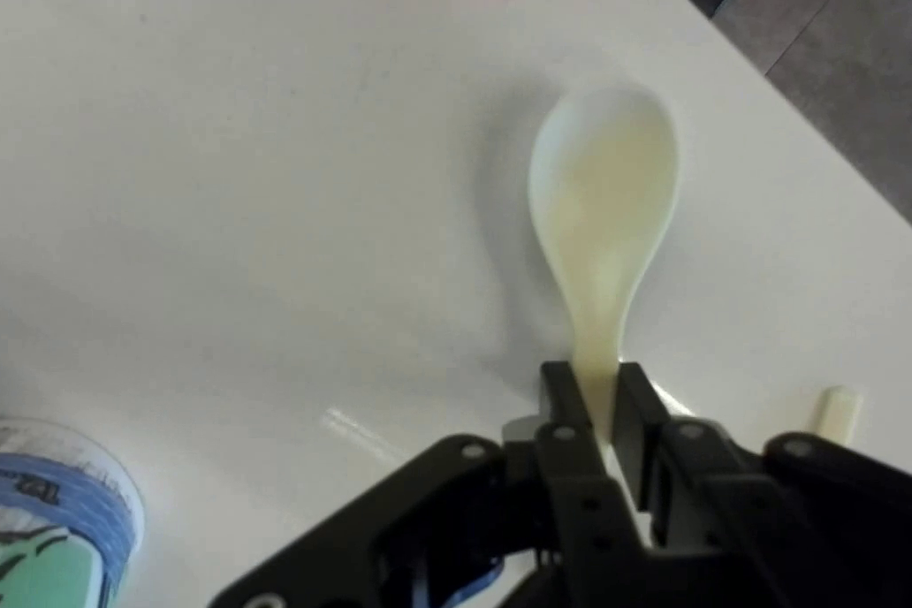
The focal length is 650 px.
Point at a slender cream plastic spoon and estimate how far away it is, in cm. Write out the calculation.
Position in the image: (605, 151)
Endpoints: (603, 88), (603, 442)
Apparent size = 442 - 88 = 354 px
Physical size ≈ 8.8 cm
Depth = focal length * physical size / apparent size = 650 * 8.8 / 354 = 16.2 cm
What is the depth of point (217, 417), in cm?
18.0
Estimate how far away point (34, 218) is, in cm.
15.8
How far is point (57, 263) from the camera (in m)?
0.16
